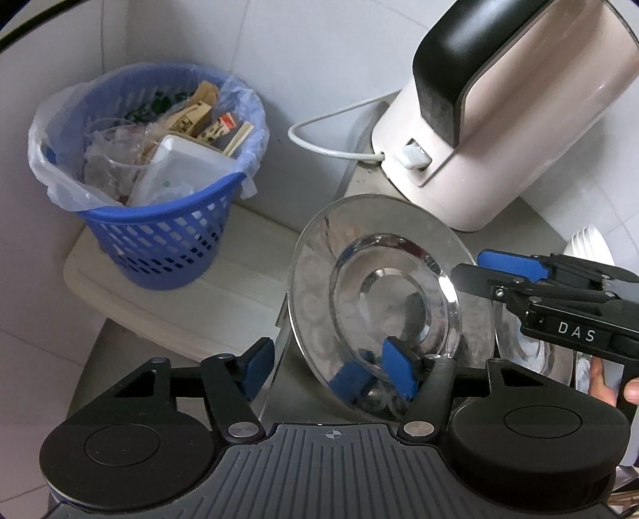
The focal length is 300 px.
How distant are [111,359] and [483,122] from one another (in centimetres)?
95.2

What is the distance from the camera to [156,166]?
0.260m

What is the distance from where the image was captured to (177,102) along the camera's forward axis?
329 millimetres

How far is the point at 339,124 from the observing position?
1.169ft

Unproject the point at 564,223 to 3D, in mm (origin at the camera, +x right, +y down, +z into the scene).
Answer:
(357, -70, 343)

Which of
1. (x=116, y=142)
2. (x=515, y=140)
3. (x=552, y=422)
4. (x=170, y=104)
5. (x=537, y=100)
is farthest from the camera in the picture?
(x=170, y=104)

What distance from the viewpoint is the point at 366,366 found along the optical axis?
0.146 meters

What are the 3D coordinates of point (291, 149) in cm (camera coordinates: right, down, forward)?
(-5.8, -18.2, 42.1)

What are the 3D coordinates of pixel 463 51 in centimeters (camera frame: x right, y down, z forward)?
(6.0, -9.7, 9.5)

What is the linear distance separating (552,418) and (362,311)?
11.9 centimetres

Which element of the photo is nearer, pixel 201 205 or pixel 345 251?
pixel 345 251

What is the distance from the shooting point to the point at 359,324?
15.8 cm

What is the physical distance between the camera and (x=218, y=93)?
309mm

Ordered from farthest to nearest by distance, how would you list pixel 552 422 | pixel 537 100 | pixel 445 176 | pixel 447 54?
pixel 445 176 > pixel 537 100 > pixel 447 54 > pixel 552 422

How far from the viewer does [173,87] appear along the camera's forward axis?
312mm

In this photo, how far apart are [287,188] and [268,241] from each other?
0.114m

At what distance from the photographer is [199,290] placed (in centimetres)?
46.2

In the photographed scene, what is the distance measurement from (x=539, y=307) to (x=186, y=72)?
0.451m

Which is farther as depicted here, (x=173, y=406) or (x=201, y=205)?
(x=201, y=205)

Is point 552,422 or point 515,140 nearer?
point 552,422

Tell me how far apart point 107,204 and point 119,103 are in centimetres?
21.6

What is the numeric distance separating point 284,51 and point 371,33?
0.108 metres

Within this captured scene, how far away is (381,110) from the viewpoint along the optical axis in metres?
0.321
